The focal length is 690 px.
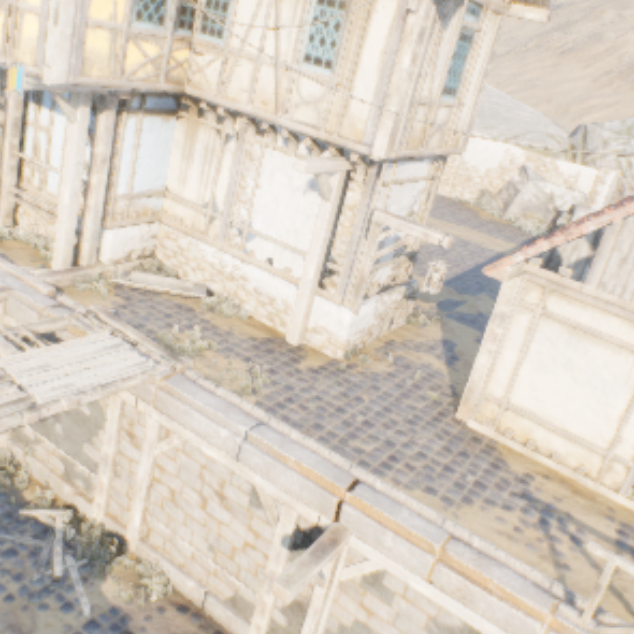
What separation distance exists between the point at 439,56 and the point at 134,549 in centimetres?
1008

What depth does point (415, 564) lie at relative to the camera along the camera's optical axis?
910cm

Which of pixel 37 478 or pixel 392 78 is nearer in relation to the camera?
pixel 392 78

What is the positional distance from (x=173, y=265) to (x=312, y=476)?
7.04 m

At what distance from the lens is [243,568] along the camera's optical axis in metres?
11.0

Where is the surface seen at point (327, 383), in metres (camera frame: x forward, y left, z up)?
(12.46, -0.18, -1.15)

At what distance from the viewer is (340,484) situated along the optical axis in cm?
965

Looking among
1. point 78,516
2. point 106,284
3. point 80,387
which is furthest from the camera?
point 106,284

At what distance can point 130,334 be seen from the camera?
1195 centimetres

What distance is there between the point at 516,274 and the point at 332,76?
4.60 m

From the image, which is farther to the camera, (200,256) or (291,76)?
(200,256)

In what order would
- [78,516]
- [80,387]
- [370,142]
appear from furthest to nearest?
[78,516] → [370,142] → [80,387]

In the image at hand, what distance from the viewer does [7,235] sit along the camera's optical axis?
14723 millimetres

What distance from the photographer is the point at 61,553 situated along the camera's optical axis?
38.0ft

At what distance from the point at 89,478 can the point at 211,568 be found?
2931mm

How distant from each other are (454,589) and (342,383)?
4.50 m

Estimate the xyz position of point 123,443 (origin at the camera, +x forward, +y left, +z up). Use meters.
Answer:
(11.86, 3.30, -2.11)

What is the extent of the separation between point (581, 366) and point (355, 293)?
419cm

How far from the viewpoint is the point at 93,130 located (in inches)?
536

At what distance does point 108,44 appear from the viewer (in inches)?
451

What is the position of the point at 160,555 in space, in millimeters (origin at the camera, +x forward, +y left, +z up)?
(11874, 2654, -3971)

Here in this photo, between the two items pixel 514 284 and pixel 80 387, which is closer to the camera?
pixel 80 387

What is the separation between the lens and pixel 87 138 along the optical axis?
41.4ft
